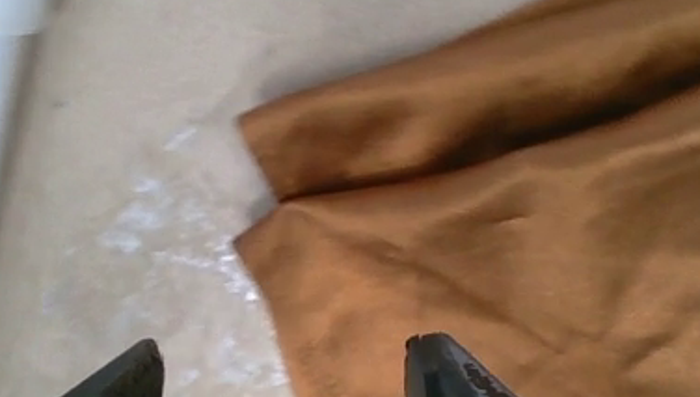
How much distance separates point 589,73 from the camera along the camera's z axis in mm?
203

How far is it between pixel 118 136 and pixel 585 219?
0.134 metres

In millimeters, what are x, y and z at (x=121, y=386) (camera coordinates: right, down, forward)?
(-34, 28, 117)

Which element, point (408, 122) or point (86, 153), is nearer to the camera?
point (408, 122)

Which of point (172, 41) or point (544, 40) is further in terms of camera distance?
point (172, 41)

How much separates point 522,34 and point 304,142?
0.209 feet

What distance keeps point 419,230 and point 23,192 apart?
124mm

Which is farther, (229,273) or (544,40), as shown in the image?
(229,273)

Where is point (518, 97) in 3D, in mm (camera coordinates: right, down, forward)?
(43, -26, 206)

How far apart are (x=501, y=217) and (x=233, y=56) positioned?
0.282ft

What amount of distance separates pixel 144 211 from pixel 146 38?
0.051 m

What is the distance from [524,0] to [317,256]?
0.293 feet

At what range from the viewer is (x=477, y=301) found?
226 mm

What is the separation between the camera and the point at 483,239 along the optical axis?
0.213 m

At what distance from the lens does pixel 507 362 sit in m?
0.232

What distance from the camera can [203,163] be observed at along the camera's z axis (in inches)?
9.21

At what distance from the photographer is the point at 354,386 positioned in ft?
0.799

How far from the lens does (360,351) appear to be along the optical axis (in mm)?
240

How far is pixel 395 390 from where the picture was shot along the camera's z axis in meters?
0.242

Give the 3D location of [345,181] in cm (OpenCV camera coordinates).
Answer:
(-0.1, -0.5, 22.1)

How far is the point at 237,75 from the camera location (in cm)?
22.5
